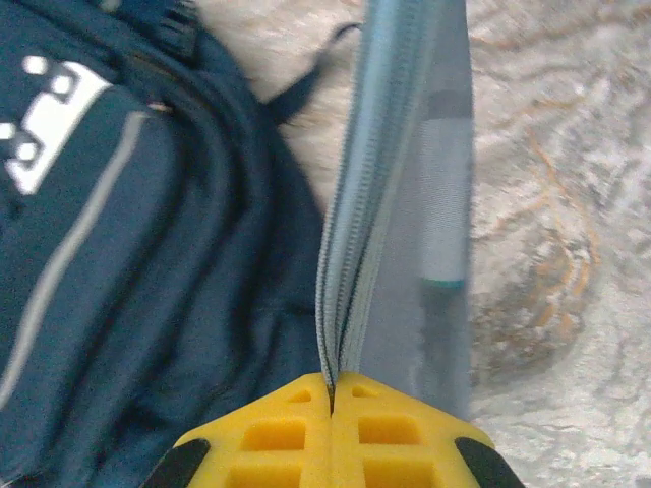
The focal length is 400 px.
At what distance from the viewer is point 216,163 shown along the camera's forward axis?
0.211 metres

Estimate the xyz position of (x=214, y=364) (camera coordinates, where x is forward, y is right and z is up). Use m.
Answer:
(0.209, -0.060, -0.064)

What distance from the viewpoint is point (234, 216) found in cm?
21.0

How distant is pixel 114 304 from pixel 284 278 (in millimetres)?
89

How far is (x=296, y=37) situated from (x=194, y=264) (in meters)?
0.184

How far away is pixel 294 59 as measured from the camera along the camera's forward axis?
28.1cm

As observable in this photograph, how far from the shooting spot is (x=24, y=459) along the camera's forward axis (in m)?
0.212

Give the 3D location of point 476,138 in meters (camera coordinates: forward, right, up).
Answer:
(0.228, 0.086, 0.060)

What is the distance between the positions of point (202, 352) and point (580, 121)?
233 millimetres

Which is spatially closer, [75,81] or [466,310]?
[466,310]

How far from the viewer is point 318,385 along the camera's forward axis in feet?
0.275

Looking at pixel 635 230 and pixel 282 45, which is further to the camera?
pixel 282 45

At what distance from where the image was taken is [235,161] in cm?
21.8

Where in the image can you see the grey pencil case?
(407, 203)

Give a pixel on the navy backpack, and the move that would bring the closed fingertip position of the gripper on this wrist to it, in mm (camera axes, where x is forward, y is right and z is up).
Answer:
(122, 264), offset (107, -105, 25)

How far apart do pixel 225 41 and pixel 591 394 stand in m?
0.334

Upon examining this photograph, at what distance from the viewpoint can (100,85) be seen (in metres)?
0.287

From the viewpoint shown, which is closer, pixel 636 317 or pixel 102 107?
pixel 636 317

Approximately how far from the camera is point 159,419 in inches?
9.22
